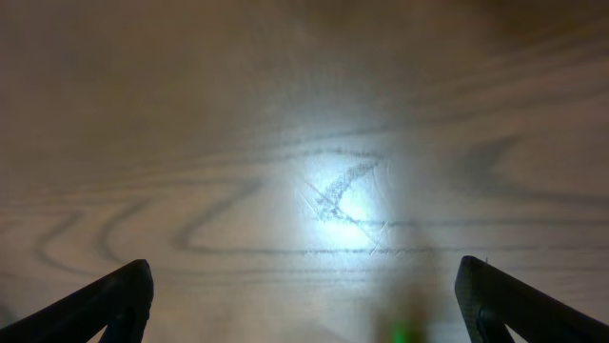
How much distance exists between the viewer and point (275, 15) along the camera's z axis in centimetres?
17.9

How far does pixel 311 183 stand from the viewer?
0.22m

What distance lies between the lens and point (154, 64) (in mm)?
210

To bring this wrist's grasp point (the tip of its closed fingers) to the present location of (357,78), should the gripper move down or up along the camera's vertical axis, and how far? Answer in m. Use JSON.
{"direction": "up", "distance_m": 0.089}

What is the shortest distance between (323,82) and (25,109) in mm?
255

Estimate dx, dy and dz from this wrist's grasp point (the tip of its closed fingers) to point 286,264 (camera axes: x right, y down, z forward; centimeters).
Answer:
(-1.2, 4.2, 15.6)

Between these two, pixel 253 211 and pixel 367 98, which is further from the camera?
pixel 253 211

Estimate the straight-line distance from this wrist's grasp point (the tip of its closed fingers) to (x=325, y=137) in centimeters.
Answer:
12.0

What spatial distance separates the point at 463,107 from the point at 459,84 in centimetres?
1.3

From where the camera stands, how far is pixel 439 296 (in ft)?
0.74

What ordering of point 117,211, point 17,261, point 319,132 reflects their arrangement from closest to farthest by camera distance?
1. point 319,132
2. point 117,211
3. point 17,261

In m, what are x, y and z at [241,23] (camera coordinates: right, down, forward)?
(-0.036, -0.088, 0.185)

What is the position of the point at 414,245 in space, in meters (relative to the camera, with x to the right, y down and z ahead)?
(0.078, 0.052, 0.214)

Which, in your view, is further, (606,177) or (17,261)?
(17,261)

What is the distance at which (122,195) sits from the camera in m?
0.27

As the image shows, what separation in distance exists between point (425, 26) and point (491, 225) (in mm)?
128

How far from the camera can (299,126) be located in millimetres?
202

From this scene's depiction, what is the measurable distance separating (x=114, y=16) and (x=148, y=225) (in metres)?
0.17

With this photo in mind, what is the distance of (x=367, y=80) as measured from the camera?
18.0 centimetres

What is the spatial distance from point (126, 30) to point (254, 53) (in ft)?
0.30

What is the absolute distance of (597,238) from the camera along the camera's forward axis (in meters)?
0.18

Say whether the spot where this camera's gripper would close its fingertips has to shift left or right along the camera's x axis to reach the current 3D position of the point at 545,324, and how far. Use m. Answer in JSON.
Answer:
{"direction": "right", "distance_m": 0.050}

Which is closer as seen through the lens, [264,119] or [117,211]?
[264,119]

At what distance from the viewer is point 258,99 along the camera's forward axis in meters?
0.20

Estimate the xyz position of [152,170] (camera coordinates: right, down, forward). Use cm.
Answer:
(-12.0, 0.0, 24.8)

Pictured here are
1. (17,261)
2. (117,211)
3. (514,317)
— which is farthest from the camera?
(17,261)

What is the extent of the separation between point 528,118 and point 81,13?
28.9cm
